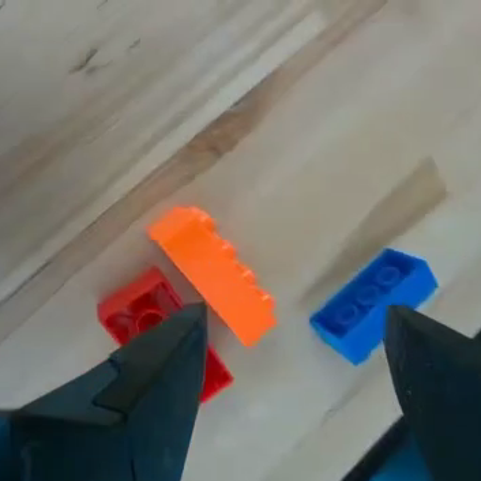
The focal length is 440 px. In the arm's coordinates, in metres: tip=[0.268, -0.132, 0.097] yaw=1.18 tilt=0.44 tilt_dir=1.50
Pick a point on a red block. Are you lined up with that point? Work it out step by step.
Red block: at (149, 312)
Spot straight below the gripper: (205, 255)
Offset right in the image: about -0.023 m
Offset up in the image: about -0.026 m
Image right, in the arm's axes = (cos(yaw), sin(yaw)) = (cos(1.18), sin(1.18)) = (0.381, 0.925)
Image up, in the arm's axes = (-sin(yaw), cos(yaw)) = (-0.925, 0.381)
Move = offset right * image right + offset up * image up = -0.023 * (0.381, 0.925) + (-0.026) * (-0.925, 0.381) = (0.015, -0.031) m
Target = tip + move = (0.268, -0.132) + (0.015, -0.031) = (0.283, -0.163) m
Distance to move = sqrt(0.015^2 + (-0.031)^2) = 0.034 m
Lined up (within 0.02 m)? 0.034 >= 0.02, so no
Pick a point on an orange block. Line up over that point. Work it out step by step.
Orange block: at (215, 274)
Spot straight below the gripper: (205, 255)
Offset right in the image: about 0.004 m
Offset up in the image: about -0.009 m
Image right, in the arm's axes = (cos(yaw), sin(yaw)) = (cos(1.18), sin(1.18)) = (0.381, 0.925)
Image up, in the arm's axes = (-sin(yaw), cos(yaw)) = (-0.925, 0.381)
Move = offset right * image right + offset up * image up = 0.004 * (0.381, 0.925) + (-0.009) * (-0.925, 0.381) = (0.010, 0.000) m
Target = tip + move = (0.268, -0.132) + (0.010, 0.000) = (0.278, -0.132) m
Distance to move = sqrt(0.010^2 + 0.000^2) = 0.010 m
Already lined up (within 0.02 m)? 0.010 < 0.02, so yes
